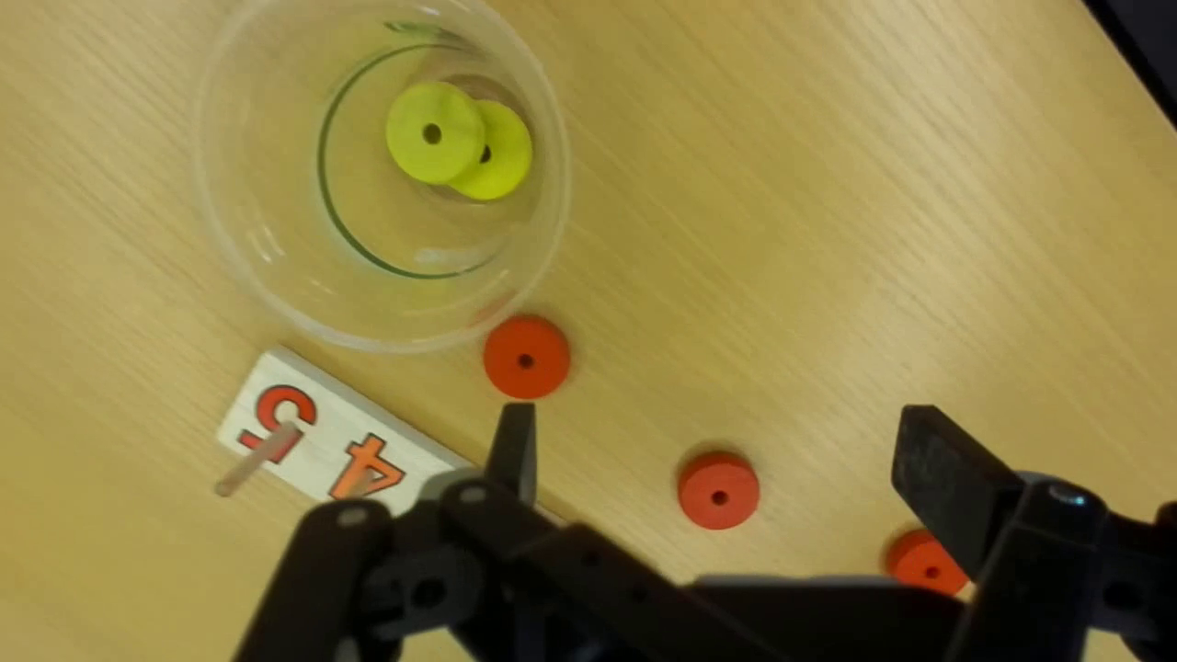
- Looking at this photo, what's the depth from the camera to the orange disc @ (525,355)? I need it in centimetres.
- about 29.4cm
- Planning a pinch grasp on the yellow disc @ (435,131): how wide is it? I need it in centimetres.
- about 3.7cm
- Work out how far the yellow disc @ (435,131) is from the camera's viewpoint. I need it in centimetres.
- about 25.3cm
